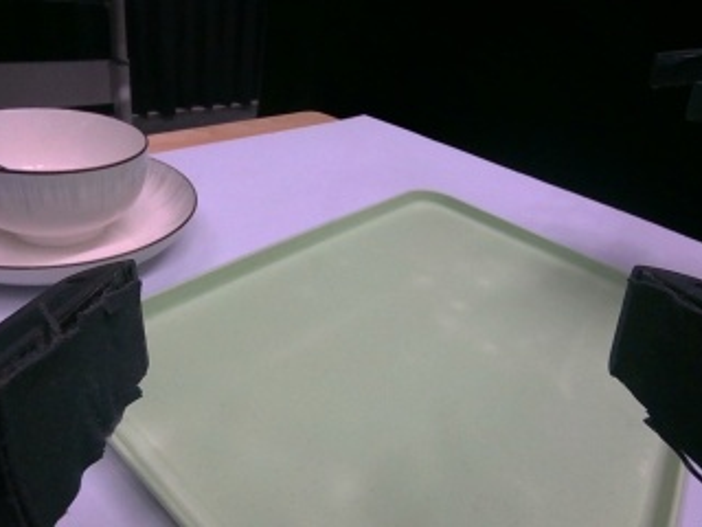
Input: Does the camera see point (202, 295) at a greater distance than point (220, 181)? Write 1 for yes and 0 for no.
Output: 0
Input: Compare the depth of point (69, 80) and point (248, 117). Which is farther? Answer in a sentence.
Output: The more distant is point (248, 117).
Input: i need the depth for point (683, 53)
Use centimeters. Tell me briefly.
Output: Depth: 36.6 centimeters.
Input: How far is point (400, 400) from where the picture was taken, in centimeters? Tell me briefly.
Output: 25.3 centimeters, roughly.
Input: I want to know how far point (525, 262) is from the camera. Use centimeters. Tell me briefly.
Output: Depth: 41.6 centimeters.
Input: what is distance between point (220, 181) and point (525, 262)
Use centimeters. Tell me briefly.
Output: Roughly 28.5 centimeters.
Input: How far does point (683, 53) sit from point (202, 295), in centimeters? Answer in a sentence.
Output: I get 39.3 centimeters.
